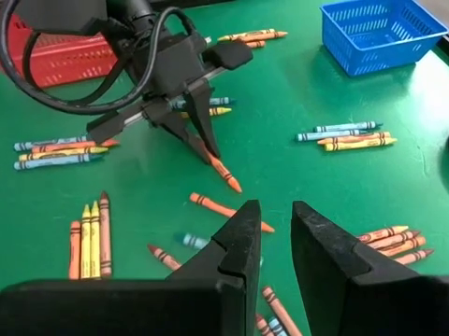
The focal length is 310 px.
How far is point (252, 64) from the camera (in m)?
0.447
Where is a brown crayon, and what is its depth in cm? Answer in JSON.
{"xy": [382, 233], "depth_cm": 30.3}
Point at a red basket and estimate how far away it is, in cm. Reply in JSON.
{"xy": [72, 59], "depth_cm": 37.9}
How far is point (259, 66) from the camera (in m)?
0.447
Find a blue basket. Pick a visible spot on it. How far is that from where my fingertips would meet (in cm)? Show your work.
Where the fingertips would meet: pixel (281, 217), depth ~ 10.9 cm
Blue basket: pixel (382, 33), depth ~ 50.5 cm
Ahead = object depth - fingertip depth = 50.5 - 10.9 = 39.6 cm
Right of the fingertips ~ 20.7 cm
Down from the fingertips ~ -23.9 cm
Total distance = sqrt(ahead**2 + right**2 + down**2) = sqrt(39.6**2 + 20.7**2 + (-23.9)**2) = 50.7 cm
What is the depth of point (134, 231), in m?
0.300
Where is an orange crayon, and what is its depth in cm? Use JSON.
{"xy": [196, 199], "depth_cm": 32.0}
